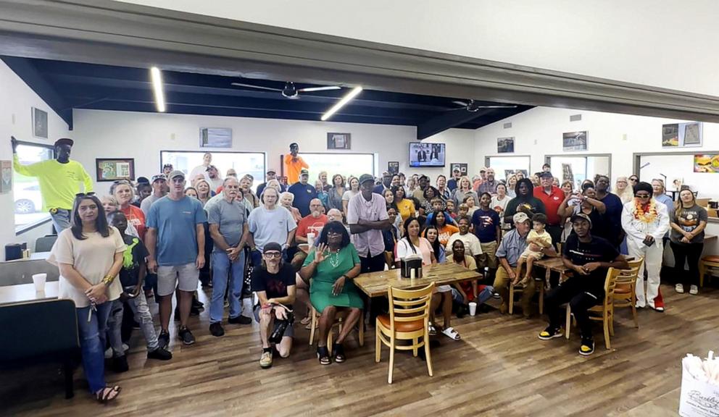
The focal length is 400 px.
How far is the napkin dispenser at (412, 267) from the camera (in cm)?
360.9
